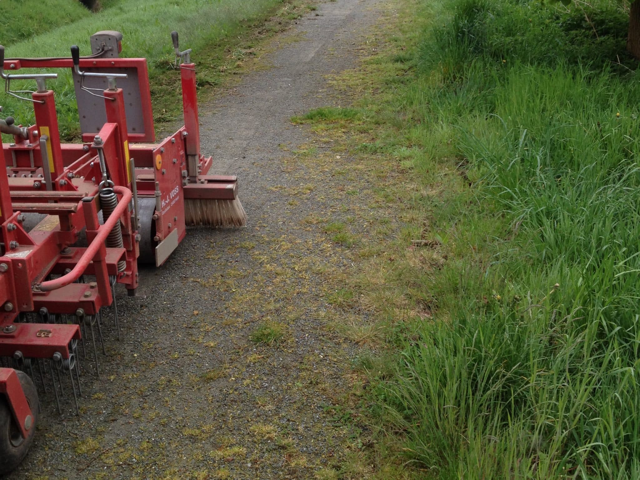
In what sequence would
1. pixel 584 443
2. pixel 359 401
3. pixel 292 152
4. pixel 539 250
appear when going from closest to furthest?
pixel 584 443, pixel 359 401, pixel 539 250, pixel 292 152

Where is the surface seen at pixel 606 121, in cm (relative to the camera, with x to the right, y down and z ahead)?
(235, -97, 533)

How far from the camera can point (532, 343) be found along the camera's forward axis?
295 cm

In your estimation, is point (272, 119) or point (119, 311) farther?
point (272, 119)

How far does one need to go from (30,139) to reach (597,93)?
4.85 metres

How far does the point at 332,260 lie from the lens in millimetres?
4668

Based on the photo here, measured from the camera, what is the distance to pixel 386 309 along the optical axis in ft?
13.1

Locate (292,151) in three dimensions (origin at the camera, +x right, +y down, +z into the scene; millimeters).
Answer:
(-285, -925, 6773)

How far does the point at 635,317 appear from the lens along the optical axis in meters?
3.10

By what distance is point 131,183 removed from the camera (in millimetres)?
4105

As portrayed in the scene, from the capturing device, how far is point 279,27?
1272 cm

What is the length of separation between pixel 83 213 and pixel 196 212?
70.8 inches

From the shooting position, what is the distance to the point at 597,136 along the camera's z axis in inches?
205

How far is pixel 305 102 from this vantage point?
8375mm

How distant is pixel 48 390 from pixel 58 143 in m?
1.36

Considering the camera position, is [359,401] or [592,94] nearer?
[359,401]

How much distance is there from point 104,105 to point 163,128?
2.81 metres

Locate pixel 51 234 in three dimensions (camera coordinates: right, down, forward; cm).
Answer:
(-137, -3, 332)

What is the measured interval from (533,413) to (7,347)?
2.36 m

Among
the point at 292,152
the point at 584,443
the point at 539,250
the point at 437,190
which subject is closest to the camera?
the point at 584,443

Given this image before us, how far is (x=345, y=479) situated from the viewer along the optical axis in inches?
113

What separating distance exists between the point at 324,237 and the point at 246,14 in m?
9.23

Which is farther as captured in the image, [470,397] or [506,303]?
[506,303]
